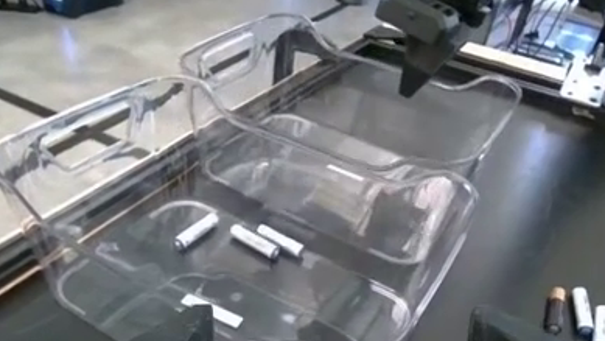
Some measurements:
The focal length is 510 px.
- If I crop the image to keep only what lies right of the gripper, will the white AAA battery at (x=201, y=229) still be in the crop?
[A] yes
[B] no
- B
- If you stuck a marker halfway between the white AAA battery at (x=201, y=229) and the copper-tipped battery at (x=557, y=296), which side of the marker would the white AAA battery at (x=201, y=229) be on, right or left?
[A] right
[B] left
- B
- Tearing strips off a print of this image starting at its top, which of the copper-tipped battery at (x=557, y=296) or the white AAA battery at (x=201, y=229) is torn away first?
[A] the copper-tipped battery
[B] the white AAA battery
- B
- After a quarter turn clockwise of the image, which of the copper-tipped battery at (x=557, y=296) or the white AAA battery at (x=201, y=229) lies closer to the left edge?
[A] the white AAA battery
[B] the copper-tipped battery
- B
